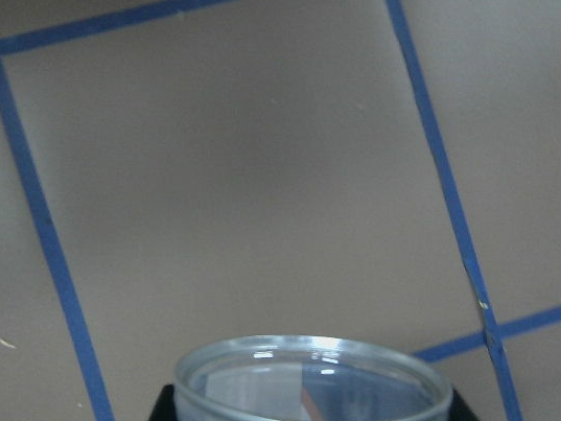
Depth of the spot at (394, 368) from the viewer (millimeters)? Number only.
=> 193
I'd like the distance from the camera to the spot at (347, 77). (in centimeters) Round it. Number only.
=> 30
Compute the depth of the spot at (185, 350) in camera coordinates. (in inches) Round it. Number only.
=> 11
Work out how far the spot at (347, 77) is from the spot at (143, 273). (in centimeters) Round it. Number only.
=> 17
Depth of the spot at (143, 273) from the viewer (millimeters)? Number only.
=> 277
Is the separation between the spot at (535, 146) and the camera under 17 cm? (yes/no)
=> no
